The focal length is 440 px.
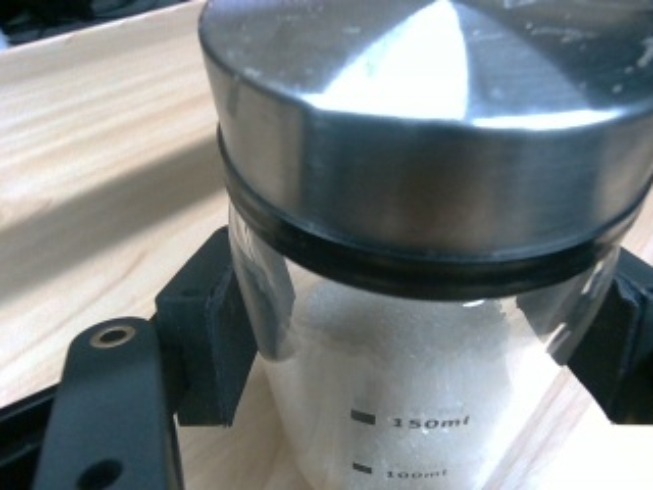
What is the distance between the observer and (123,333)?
79 millimetres

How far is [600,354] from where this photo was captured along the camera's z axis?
84mm

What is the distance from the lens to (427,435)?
0.079m

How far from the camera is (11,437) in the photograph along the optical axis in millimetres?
71

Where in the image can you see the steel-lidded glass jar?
(433, 254)

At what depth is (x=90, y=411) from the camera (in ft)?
0.206

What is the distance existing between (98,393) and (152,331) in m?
0.014

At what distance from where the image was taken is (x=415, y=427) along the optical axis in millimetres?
78

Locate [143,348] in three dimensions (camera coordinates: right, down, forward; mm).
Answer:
(-29, 17, 74)

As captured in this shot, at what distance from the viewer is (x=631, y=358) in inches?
3.05

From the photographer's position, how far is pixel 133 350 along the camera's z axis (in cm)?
7.4

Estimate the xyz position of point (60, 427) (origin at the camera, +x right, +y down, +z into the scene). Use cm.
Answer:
(-3.4, 2.4, 6.0)
